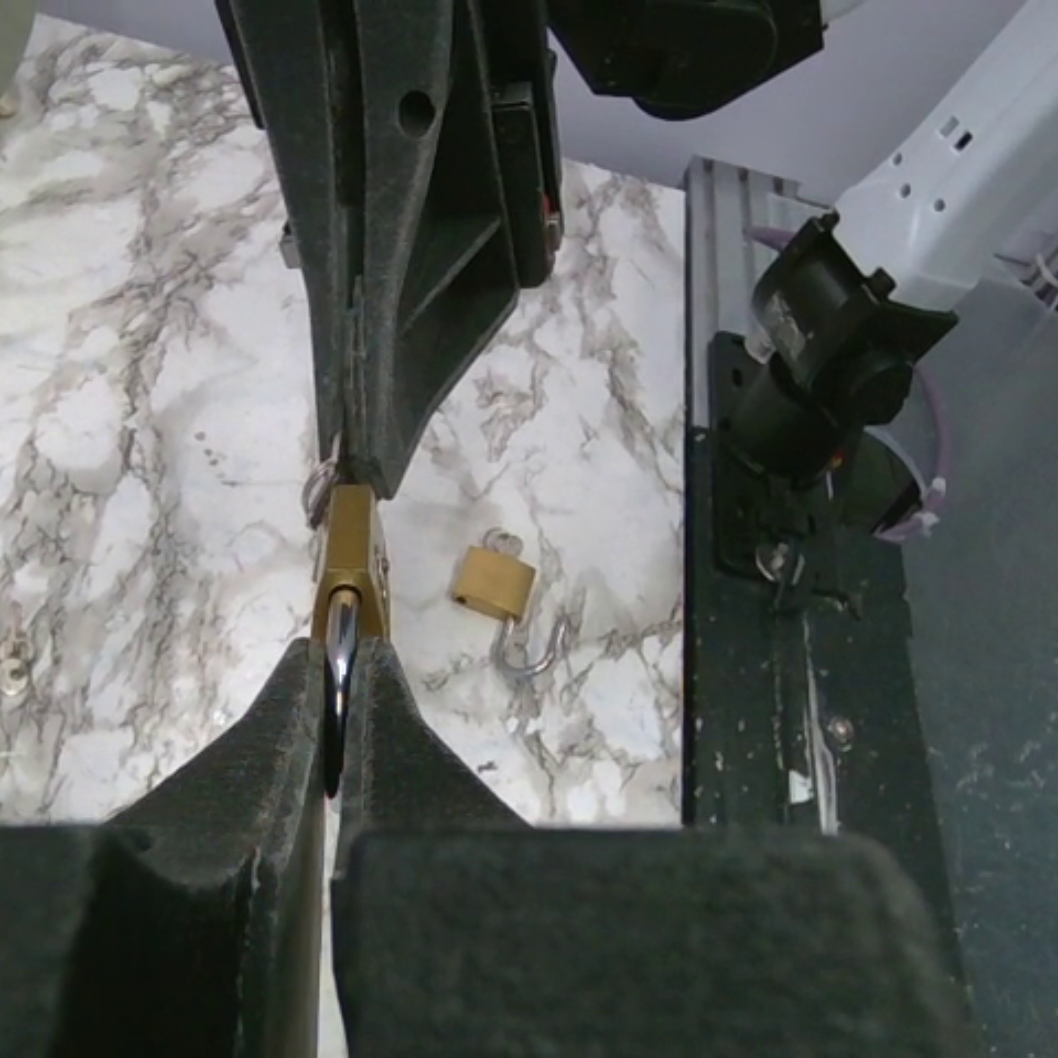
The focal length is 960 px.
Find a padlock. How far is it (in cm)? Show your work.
Location: (494, 578)
Endpoints: (460, 572), (529, 595)
Size in the image = √((529 − 460)² + (595 − 572)²) = 73 px
True size ≈ 3.7 cm
Distance = focal length × true size / size in the image = 960 × 3.7 / 73 = 48.7 cm
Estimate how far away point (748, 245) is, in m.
0.71
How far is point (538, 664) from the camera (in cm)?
46.9
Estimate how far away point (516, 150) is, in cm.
22.9
